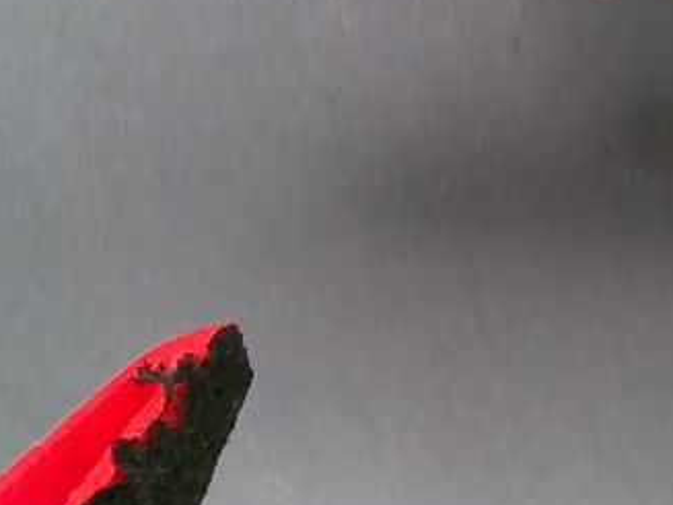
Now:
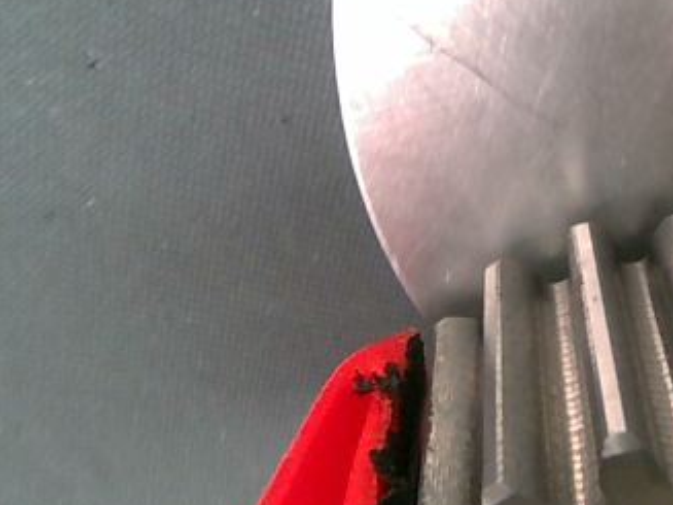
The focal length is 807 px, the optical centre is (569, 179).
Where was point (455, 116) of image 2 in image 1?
out of view
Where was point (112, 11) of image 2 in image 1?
out of view
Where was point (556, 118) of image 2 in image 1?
out of view
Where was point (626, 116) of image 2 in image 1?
out of view
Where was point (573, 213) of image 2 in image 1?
out of view
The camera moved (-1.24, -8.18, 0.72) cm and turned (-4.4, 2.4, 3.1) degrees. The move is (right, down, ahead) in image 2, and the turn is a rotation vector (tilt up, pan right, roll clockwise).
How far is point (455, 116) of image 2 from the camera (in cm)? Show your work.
Same point in image 1: out of view, so can't triangulate
Estimated depth: about 8.2 cm
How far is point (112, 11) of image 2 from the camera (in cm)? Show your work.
Same point in image 1: out of view, so can't triangulate
Estimated depth: about 7.5 cm
